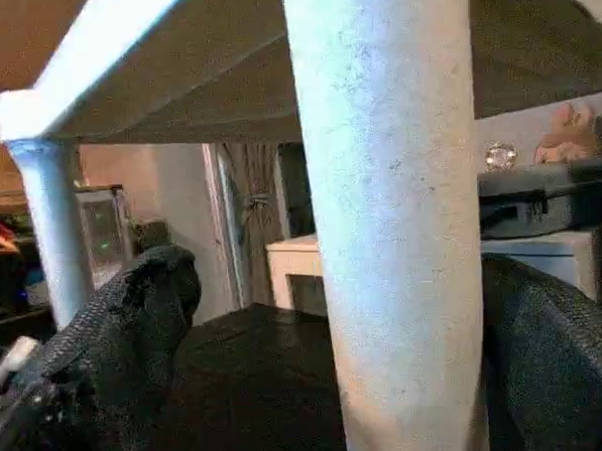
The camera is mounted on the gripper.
How much distance lies between the leg near [390, 240] and the point at [431, 234], point to point? Reply in plain English. A straight line from the leg near [390, 240] to the point at [431, 234] would be 0.7 cm long.
how far away is the leg near [390, 240] from the camera in this shot
Reply in plain English. From the viewpoint of this photo, the leg near [390, 240] is 6.9 cm away.
does the point at [432, 296] exceed 3.4 cm in distance from the camera
Yes or no? yes
Guess how far the point at [422, 143] is from the lens. Reply in plain English. The camera sees the point at [422, 143] at a depth of 6.6 cm.
What distance separates the point at [435, 294] from the point at [443, 193]? Reply in plain English. Between the point at [435, 294] and the point at [443, 193], the distance is 1.8 cm.
Distance from the point at [432, 296] to the point at [400, 257]? Reply in plain English. Going straight from the point at [400, 257] to the point at [432, 296] covers 0.9 cm.
